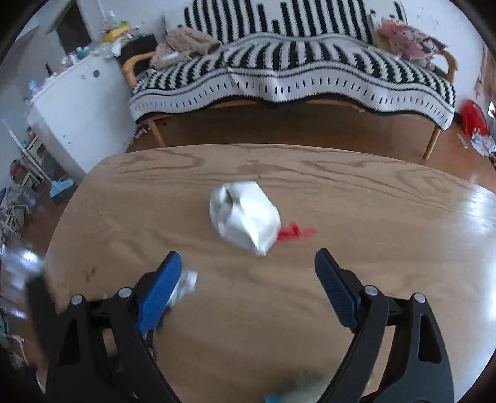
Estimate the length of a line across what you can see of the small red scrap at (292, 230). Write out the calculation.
Actual size ≈ 4.3 cm
Edge pixels: (278, 233), (315, 228)
Size in the image = √((315 - 278)² + (233 - 228)²) = 37 px
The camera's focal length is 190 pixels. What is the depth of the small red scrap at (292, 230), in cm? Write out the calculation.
Depth = focal length × actual size / size in the image = 190 × 4.3 / 37 = 22.1 cm
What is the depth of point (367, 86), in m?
0.50
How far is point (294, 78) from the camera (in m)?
0.57
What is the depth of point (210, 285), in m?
0.19
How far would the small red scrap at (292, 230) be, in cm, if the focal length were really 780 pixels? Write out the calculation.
Depth = focal length × actual size / size in the image = 780 × 4.3 / 37 = 90.6 cm
